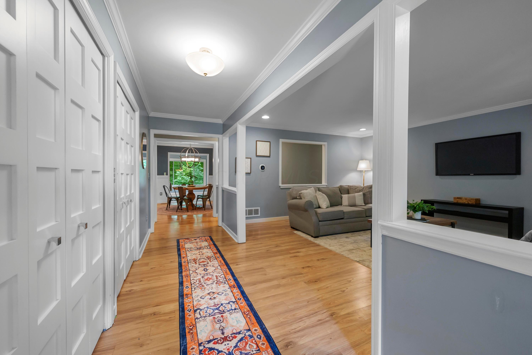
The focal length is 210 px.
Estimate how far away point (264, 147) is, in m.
5.184
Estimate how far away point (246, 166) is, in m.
4.981
